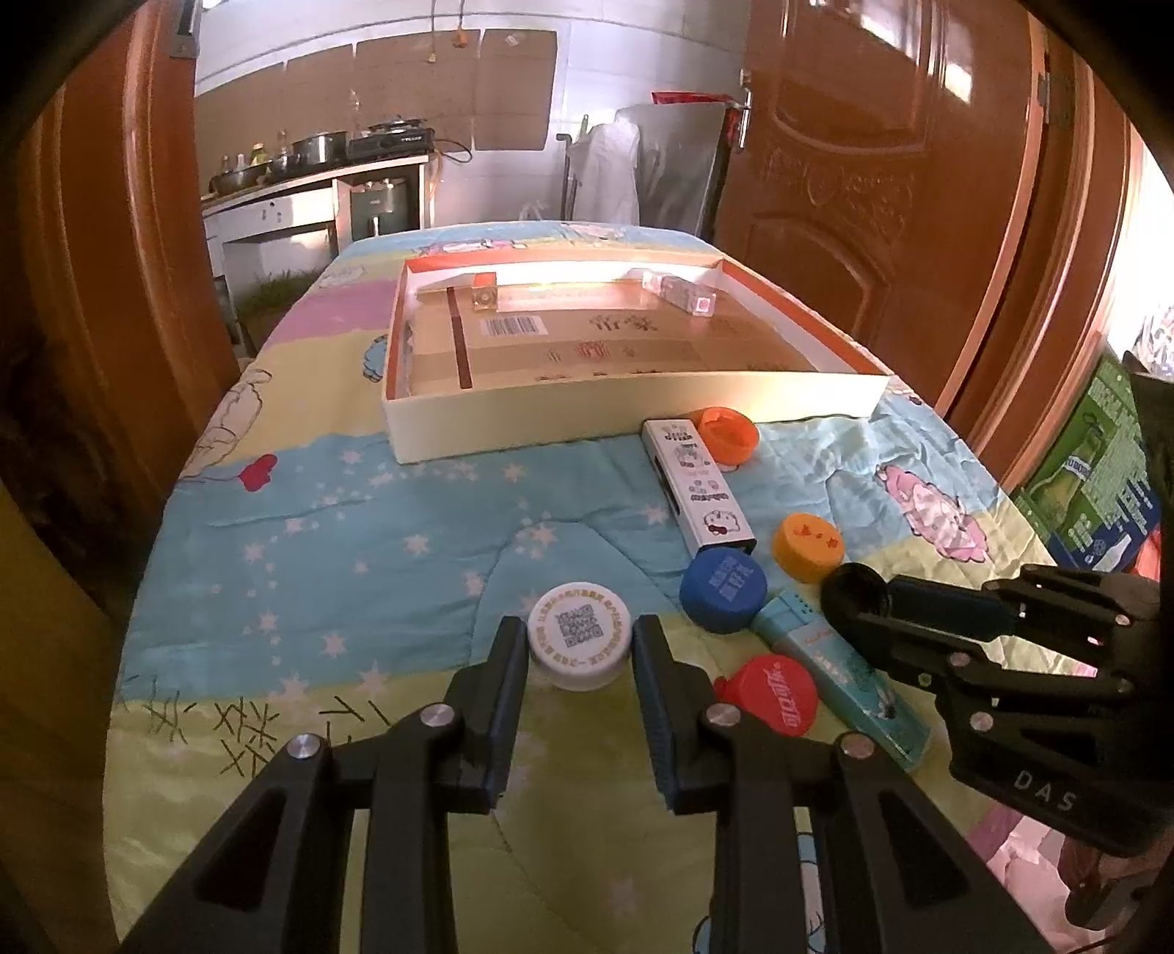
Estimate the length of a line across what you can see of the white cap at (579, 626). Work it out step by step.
Physical size ≈ 3.0 cm
Opposite edges: (579, 581), (579, 690)
Apparent size = 690 − 581 = 109 px
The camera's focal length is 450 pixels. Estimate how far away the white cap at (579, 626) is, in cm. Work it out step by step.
Depth = focal length × physical size / apparent size = 450 × 3.0 / 109 = 12.4 cm
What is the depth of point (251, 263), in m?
1.256
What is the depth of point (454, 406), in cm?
17.3
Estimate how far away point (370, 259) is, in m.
0.422
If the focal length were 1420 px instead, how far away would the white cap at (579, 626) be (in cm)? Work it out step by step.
Depth = focal length × physical size / apparent size = 1420 × 3.0 / 109 = 39.1 cm
